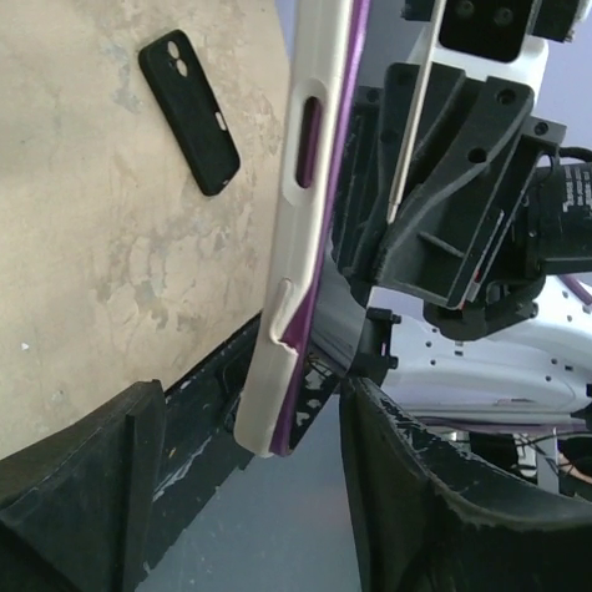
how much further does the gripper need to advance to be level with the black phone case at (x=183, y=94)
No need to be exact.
It's 0.41 meters.
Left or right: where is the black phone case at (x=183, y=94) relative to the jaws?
Confirmed: left.
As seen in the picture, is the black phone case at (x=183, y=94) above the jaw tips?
Yes.
